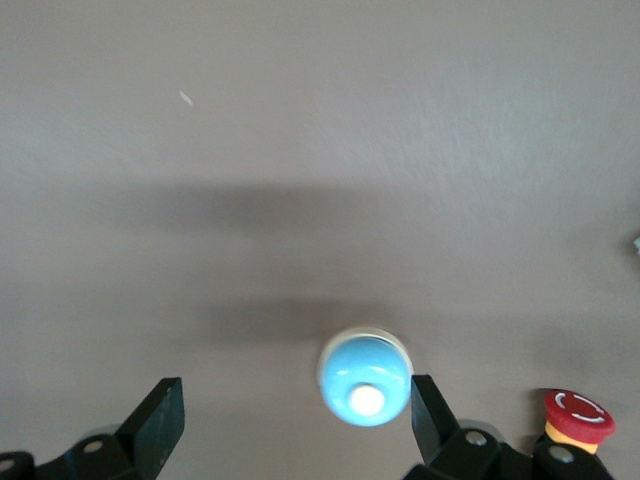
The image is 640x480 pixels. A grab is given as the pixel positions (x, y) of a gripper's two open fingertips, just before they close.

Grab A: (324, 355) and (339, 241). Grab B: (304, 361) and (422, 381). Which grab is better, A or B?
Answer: B

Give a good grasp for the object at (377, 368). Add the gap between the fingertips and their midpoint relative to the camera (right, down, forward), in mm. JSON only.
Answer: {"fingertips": [[306, 367], [423, 372]], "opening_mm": 81, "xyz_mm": [29, 88, 266]}

